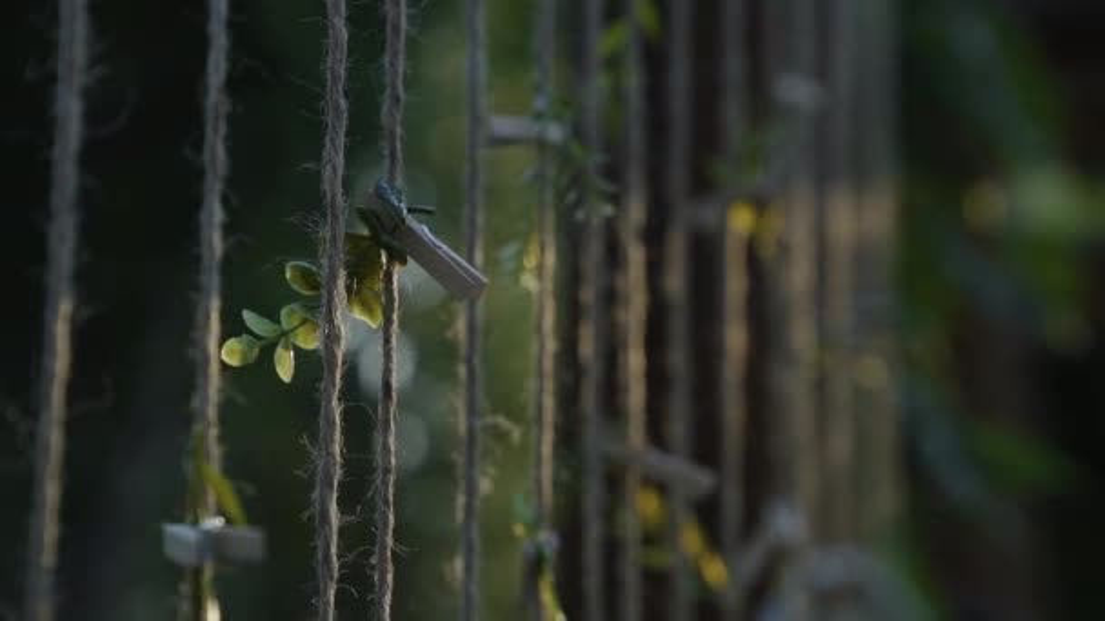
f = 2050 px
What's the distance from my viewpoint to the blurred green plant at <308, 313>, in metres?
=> 0.908 metres
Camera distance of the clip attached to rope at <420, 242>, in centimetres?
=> 90.6 centimetres
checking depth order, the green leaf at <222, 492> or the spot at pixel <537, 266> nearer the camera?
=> the green leaf at <222, 492>
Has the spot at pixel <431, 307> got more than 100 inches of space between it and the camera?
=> no
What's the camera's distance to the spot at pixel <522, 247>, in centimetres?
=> 110.6 centimetres
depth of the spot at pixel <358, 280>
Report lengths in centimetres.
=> 91.2 centimetres
